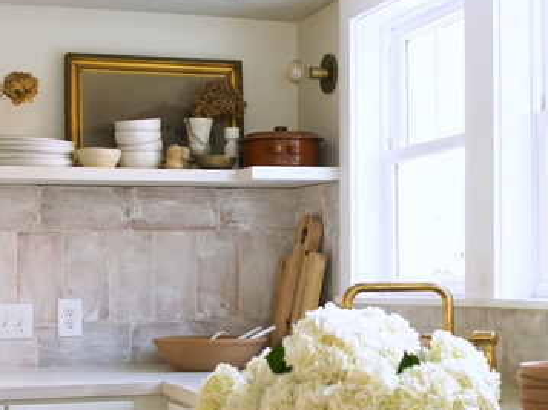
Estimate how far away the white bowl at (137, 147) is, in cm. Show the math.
Edge pixels: (117, 146), (163, 145)
Actual size ≈ 14.4 cm
Apparent size = sqrt((163 - 117)^2 + (146 - 145)^2) = 46 px
Focal length ≈ 1230 px
Distance = focal length * actual size / apparent size = 1230 * 14.4 / 46 = 385.0 cm
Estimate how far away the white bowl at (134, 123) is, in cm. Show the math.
Edge pixels: (113, 124), (161, 124)
Actual size ≈ 14.9 cm
Apparent size = 161 - 113 = 48 px
Distance = focal length * actual size / apparent size = 1230 * 14.9 / 48 = 381.8 cm
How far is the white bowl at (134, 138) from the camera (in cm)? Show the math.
Edge pixels: (114, 138), (161, 136)
Actual size ≈ 14.5 cm
Apparent size = sqrt((161 - 114)^2 + (138 - 136)^2) = 47 px
Distance = focal length * actual size / apparent size = 1230 * 14.5 / 47 = 379.5 cm
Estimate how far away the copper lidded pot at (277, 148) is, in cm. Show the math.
Edge pixels: (240, 146), (321, 146)
Actual size ≈ 25.1 cm
Apparent size = 321 - 240 = 81 px
Distance = focal length * actual size / apparent size = 1230 * 25.1 / 81 = 381.1 cm
